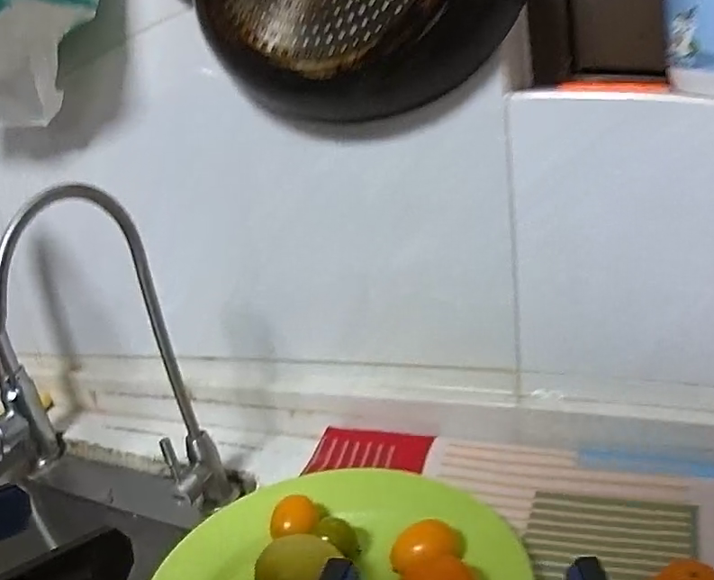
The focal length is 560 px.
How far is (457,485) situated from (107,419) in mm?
404

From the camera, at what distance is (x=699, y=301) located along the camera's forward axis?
0.962 ft

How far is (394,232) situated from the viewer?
372mm

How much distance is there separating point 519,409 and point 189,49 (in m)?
0.36

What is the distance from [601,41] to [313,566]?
37.0 centimetres

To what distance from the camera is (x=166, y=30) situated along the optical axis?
1.290 ft

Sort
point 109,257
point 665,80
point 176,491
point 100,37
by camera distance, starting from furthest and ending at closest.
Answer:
1. point 109,257
2. point 100,37
3. point 176,491
4. point 665,80

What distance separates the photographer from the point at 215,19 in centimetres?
32.9

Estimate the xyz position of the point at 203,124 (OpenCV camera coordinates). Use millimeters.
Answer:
(-121, -131, 408)

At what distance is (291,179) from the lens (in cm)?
39.2

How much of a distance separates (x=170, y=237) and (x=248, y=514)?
0.806 feet

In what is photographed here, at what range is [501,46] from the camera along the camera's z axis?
302 mm

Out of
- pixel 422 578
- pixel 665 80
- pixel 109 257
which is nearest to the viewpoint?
pixel 422 578

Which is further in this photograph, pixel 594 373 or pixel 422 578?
pixel 594 373

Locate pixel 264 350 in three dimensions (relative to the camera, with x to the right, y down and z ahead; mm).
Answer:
(-78, 48, 459)

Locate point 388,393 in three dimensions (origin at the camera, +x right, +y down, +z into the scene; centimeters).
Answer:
(2.3, 7.6, 40.5)

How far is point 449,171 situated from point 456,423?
0.17m

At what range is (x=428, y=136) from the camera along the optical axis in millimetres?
339

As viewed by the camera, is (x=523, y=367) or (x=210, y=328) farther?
(x=210, y=328)

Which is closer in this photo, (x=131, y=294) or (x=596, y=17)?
(x=596, y=17)

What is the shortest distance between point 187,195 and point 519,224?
26.2 cm

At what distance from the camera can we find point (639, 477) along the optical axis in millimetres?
304

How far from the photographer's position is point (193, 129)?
41.4cm
